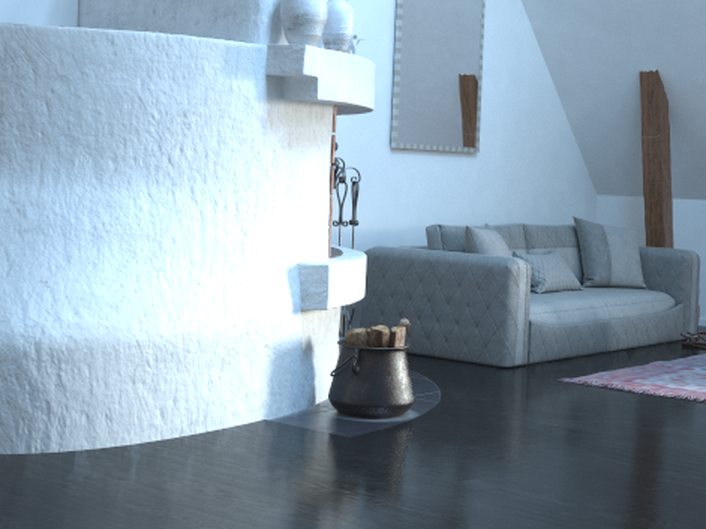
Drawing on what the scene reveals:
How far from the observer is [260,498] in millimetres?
4363

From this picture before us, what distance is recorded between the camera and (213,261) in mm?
5435

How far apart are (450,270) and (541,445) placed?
2.39 metres

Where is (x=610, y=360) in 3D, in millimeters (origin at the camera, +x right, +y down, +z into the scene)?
(1535, 567, 7990)

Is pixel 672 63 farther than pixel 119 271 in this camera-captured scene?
Yes

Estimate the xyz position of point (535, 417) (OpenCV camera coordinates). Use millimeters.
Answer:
(817, 679, 6012)

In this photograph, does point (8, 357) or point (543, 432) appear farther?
point (543, 432)

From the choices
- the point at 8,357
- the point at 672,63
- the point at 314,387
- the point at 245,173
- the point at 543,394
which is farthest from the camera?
the point at 672,63

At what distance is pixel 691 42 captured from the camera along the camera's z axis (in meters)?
9.09

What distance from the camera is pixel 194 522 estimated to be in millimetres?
4041

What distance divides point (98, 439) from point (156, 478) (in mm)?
517

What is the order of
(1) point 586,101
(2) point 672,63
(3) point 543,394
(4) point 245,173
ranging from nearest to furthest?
(4) point 245,173
(3) point 543,394
(2) point 672,63
(1) point 586,101

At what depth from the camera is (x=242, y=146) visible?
5.58m

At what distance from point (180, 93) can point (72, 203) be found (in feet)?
2.08

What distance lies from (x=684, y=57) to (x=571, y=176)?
149 cm

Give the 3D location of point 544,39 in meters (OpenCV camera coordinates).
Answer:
(1.42, -1.67, 9.78)

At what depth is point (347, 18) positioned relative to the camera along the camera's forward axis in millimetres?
5837

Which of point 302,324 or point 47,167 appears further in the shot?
point 302,324

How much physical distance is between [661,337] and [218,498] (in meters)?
5.18

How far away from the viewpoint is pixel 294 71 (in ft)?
18.3

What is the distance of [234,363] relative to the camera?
5.50 metres

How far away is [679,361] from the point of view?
8019 mm

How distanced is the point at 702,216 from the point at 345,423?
523cm
